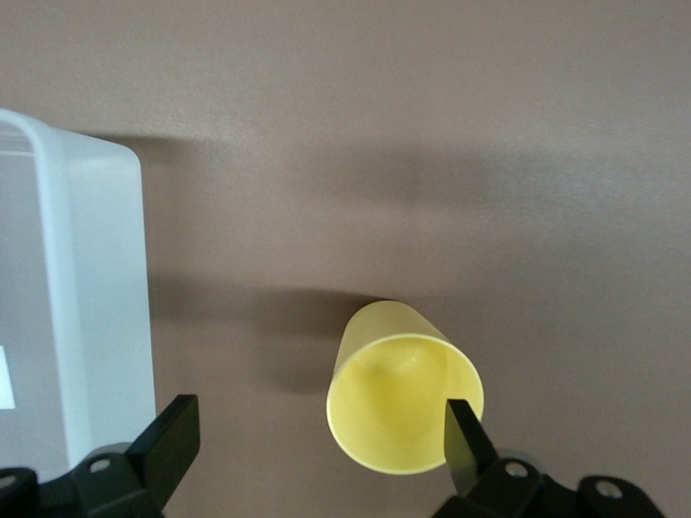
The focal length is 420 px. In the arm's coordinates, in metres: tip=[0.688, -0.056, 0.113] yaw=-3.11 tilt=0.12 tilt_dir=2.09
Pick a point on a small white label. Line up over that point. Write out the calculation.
Small white label: at (5, 387)
Spot straight below the gripper: (323, 324)
Gap right in the picture ≈ -0.212 m
Gap up in the picture ≈ -0.037 m
Picture right, in the arm's axes = (cos(yaw), sin(yaw)) = (cos(-3.11), sin(-3.11)) = (-1.000, -0.032)
Picture up, in the arm's axes = (-sin(yaw), cos(yaw)) = (0.032, -1.000)
Move = gap right × picture right + gap up × picture up = -0.212 × (-1.000, -0.032) + (-0.037) × (0.032, -1.000) = (0.211, 0.044) m
New position = tip + move = (0.688, -0.056) + (0.211, 0.044) = (0.899, -0.012) m
Distance to move = √(0.211² + 0.044²) = 0.216 m
Lined up to begin with (within 0.02 m)? 0.216 ≥ 0.02, so no
